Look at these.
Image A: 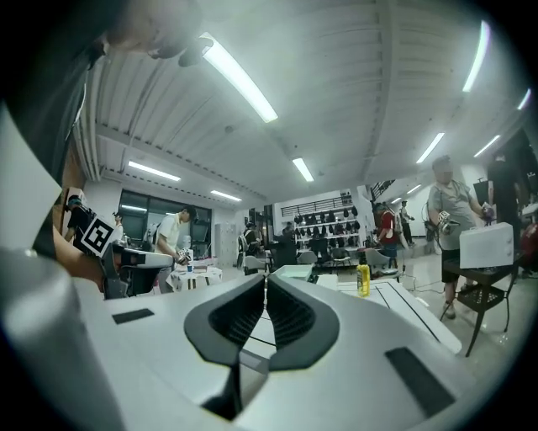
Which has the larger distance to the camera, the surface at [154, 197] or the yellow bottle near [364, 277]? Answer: surface at [154, 197]
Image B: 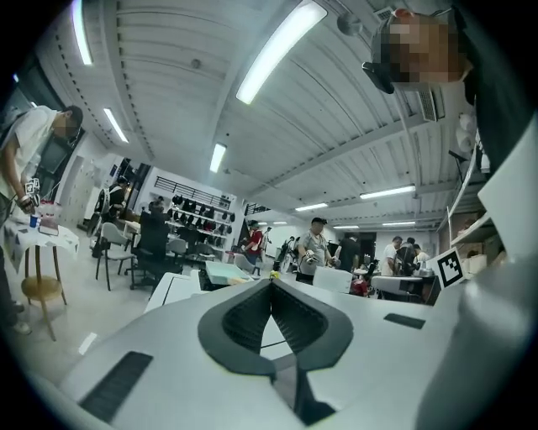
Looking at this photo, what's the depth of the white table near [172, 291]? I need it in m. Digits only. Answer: 0.42
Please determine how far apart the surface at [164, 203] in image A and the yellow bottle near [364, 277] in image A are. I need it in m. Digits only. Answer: 5.30
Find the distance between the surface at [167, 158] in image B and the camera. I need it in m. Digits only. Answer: 3.08
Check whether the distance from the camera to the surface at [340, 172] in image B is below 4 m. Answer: Yes.
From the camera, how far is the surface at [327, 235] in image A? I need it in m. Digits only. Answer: 3.42
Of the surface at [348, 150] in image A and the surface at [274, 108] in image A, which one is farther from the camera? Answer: surface at [348, 150] in image A
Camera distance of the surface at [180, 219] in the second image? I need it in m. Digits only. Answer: 2.99
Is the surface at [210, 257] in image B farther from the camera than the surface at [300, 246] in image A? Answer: No.
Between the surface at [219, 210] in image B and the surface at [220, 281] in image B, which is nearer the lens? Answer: surface at [220, 281] in image B
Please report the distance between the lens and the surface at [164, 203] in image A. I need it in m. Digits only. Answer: 3.72
